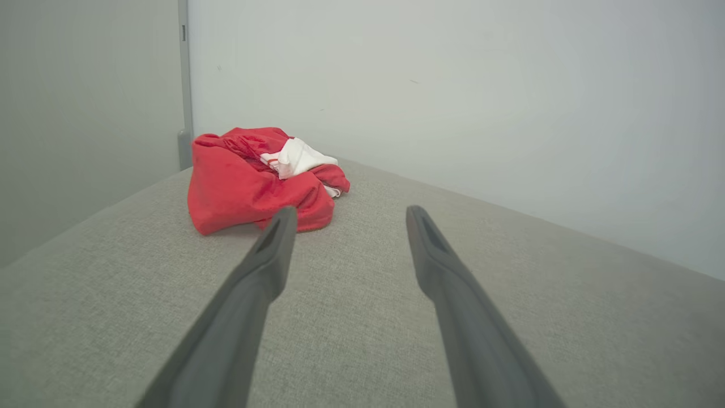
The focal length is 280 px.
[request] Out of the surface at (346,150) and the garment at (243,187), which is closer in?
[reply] The garment at (243,187).
